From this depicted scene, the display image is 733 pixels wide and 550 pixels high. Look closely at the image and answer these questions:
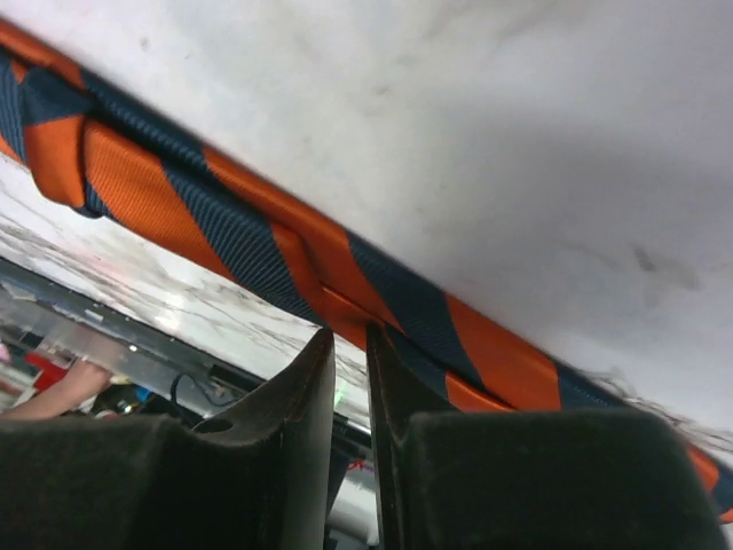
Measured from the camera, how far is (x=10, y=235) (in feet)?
0.79

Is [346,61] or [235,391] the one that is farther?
[235,391]

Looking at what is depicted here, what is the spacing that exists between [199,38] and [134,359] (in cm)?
50.2

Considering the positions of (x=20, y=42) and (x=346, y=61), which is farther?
(x=20, y=42)

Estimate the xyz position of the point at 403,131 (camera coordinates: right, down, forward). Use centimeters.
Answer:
(0.5, -2.4, 7.2)

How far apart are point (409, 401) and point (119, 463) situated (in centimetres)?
6.0

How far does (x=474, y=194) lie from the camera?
0.08 metres

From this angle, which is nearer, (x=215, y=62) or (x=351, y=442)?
(x=215, y=62)

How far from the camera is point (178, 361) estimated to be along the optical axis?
379 millimetres

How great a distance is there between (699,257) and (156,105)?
0.341ft

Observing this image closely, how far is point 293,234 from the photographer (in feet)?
0.35

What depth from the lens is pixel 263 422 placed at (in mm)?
75

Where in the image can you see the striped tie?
(265, 245)

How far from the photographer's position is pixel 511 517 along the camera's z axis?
0.03 m

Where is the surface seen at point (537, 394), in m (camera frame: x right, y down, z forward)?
(0.049, 0.034, 0.131)

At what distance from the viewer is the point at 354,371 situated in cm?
20.3

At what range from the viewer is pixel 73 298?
0.34 m

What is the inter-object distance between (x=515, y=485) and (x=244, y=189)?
3.38 inches
